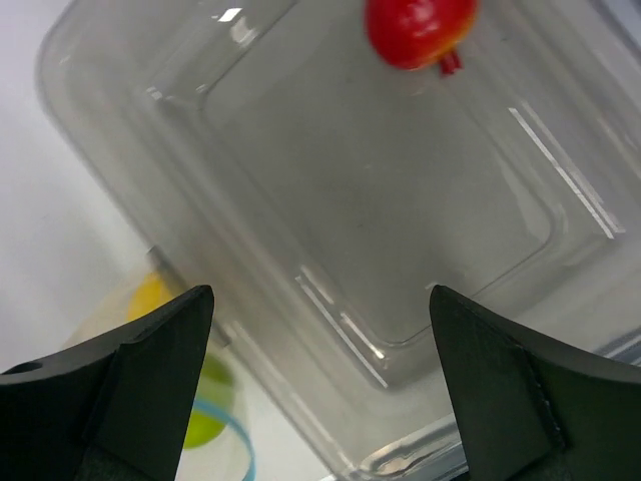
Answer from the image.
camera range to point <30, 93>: 390 mm
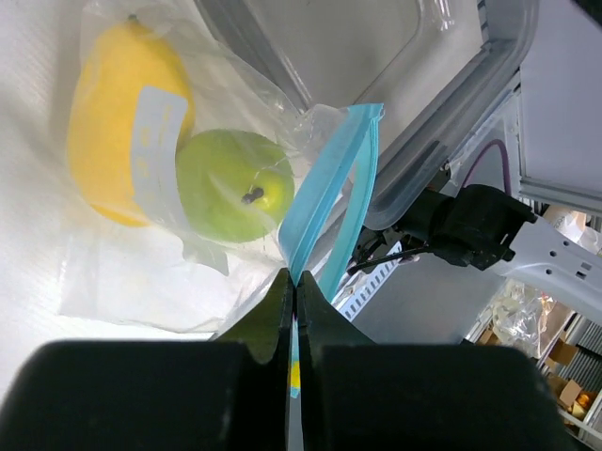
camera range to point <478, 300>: 772 mm
